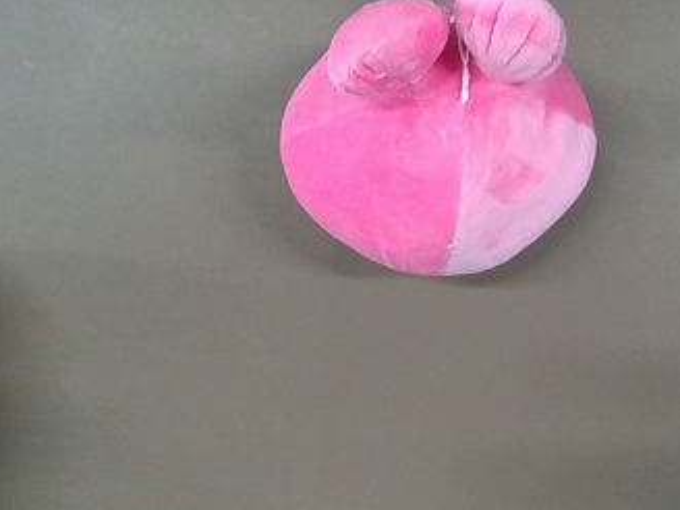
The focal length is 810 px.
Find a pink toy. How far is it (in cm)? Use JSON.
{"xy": [440, 131], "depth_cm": 40.2}
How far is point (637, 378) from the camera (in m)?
0.57
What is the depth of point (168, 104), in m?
0.54
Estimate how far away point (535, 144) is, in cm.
42.4
